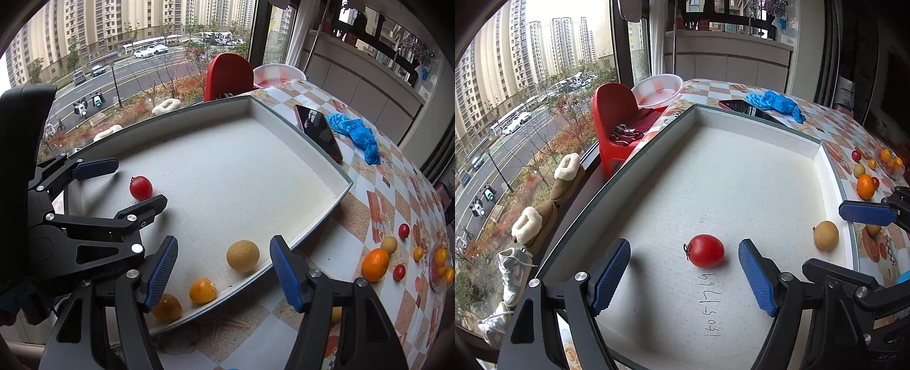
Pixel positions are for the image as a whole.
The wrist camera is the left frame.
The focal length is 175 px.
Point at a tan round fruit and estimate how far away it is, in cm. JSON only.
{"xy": [243, 256], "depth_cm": 12.6}
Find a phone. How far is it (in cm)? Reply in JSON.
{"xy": [318, 129], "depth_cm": 27.8}
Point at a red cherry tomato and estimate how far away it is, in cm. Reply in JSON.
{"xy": [140, 187], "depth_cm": 15.3}
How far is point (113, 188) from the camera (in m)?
0.17
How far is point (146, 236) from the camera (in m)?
0.15
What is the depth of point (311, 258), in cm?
15.3
